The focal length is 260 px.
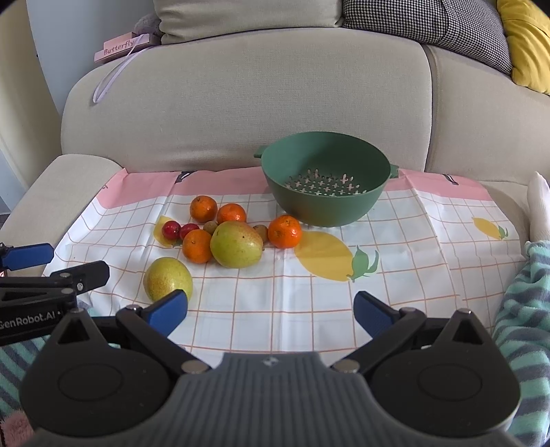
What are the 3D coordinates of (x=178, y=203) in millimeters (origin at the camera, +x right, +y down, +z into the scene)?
(-178, -51, 449)

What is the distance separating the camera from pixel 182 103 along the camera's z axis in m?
0.48

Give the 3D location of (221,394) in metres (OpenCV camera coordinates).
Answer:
(-0.011, 0.034, 0.045)

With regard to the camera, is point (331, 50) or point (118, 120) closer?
point (331, 50)

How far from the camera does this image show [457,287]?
30.2 centimetres

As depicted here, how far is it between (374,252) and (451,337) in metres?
0.30

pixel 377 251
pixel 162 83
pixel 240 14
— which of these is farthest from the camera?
pixel 162 83

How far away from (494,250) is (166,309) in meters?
0.49

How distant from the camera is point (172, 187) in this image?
48.4 cm

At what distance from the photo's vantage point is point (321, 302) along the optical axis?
311 millimetres

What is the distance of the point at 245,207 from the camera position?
1.420 ft

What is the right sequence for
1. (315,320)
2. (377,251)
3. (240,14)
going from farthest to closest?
1. (240,14)
2. (377,251)
3. (315,320)

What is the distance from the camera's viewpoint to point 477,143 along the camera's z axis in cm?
45.8

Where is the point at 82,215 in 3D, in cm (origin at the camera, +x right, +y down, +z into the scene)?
(-39.2, -3.1, 41.7)

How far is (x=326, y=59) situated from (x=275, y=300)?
0.46 meters

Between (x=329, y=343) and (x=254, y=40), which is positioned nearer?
(x=329, y=343)

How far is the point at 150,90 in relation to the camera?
469 millimetres

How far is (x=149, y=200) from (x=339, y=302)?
1.301ft

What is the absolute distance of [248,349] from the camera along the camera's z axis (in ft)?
0.92

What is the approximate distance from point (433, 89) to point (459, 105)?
74 mm

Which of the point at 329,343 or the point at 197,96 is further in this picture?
the point at 197,96

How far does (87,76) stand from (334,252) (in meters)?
0.78

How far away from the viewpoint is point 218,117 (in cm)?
49.4
